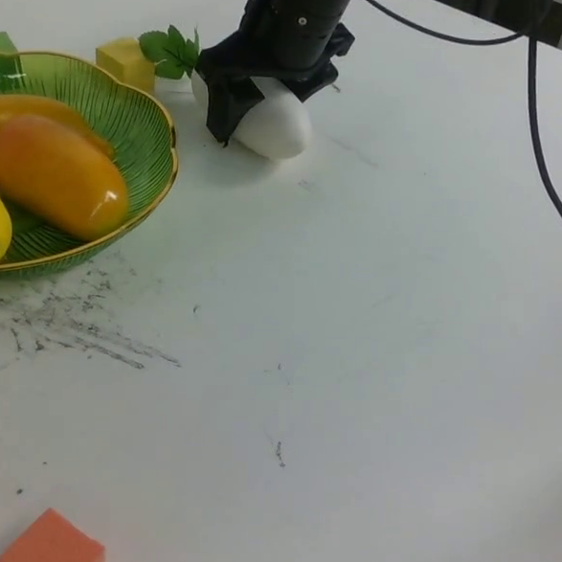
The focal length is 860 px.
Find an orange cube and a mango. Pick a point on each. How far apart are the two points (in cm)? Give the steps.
Orange cube: pixel (52, 528), depth ≈ 39.9 cm
Mango: pixel (56, 174), depth ≈ 56.0 cm
Offset across the image ≈ 18.0 cm
Depth offset = 56.0 - 39.9 = 16.1 cm
Total distance = √(offset across the image² + depth offset²) = √(18.0² + 16.1²) = 24.1 cm
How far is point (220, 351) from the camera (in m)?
0.550
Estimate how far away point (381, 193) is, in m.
0.697
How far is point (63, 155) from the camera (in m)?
0.564
